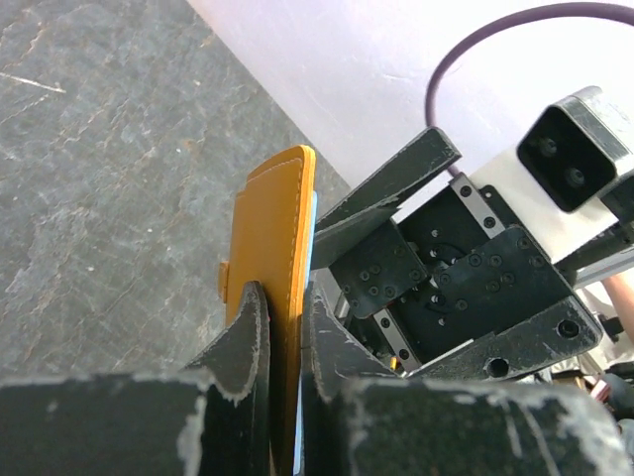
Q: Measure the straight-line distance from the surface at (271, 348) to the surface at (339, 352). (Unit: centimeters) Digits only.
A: 1.4
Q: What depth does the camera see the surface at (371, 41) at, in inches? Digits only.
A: 25.9
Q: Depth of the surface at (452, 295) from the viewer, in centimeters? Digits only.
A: 22.1
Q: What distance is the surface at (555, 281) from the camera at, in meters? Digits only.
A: 0.198
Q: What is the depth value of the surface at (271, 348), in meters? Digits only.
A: 0.089
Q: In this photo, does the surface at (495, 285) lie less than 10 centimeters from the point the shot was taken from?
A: Nope
